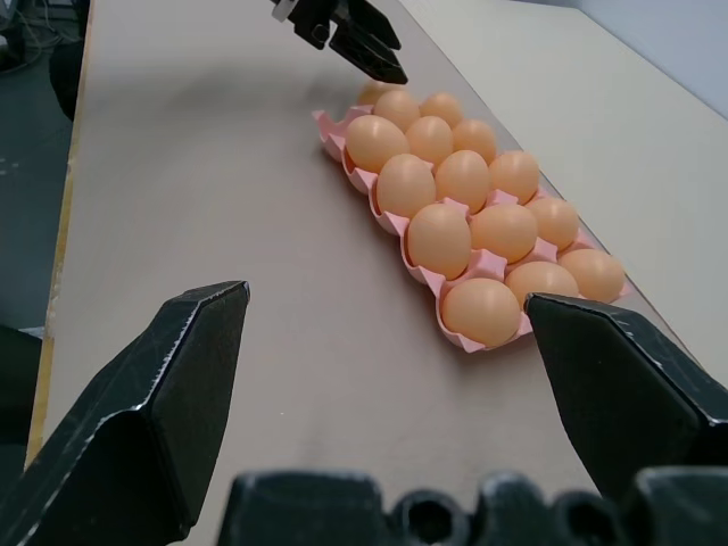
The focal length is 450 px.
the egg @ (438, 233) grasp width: 40 mm
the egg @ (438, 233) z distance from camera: 266 mm
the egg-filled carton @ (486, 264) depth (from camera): 271 mm
